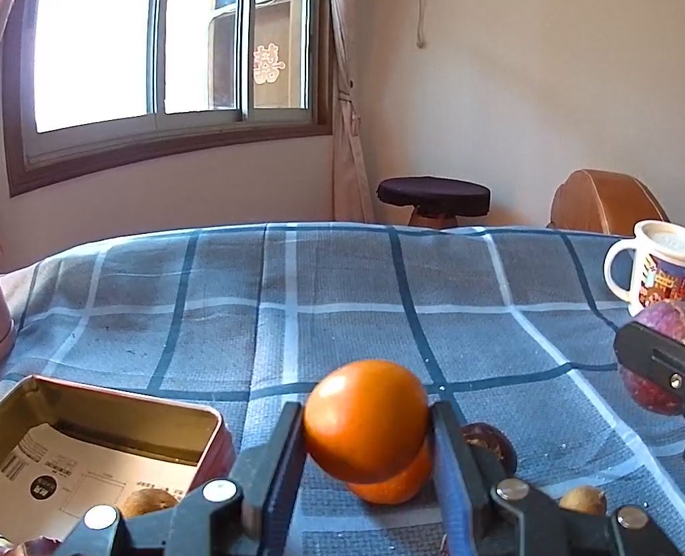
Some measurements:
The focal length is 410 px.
Give me the range from the camera to the spot at pixel x=263, y=169. Give it in m.
1.82

The spot at pixel x=496, y=223 — depth (m)?
2.37

Of the spot at pixel x=390, y=431 and the spot at pixel x=142, y=401, which one is farther from the camera?
spot at pixel x=142, y=401

Say the depth of the spot at pixel x=172, y=44. Give it in m.
1.29

Find the depth of the spot at pixel x=427, y=178. Give it in m.
2.32

